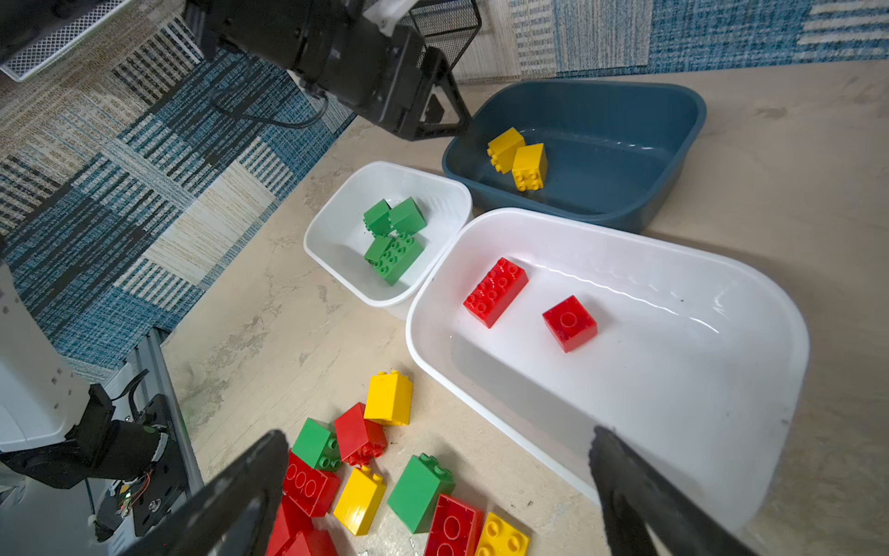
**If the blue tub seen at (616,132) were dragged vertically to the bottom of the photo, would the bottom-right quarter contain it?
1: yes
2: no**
1

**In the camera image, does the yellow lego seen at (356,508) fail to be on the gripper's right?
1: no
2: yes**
2

